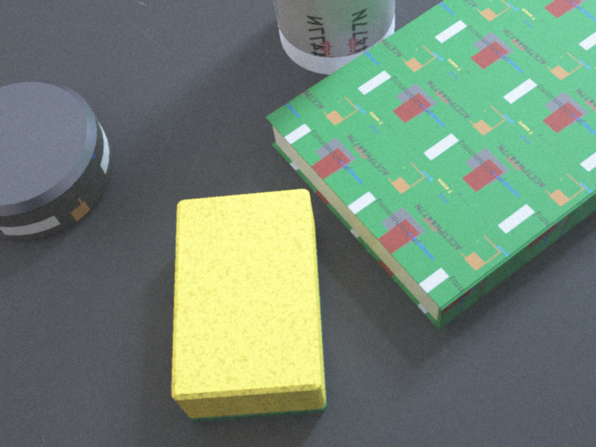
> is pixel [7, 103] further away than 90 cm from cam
no
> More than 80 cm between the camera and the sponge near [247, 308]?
no
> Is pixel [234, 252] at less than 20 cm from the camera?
no
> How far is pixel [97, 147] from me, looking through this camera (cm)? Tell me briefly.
About 41.9 cm.
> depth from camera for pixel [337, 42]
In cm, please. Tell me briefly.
It's 43.6 cm away.
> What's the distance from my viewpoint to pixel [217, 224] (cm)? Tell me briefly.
That's 37.7 cm.
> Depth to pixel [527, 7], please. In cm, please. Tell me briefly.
Close to 43.6 cm.
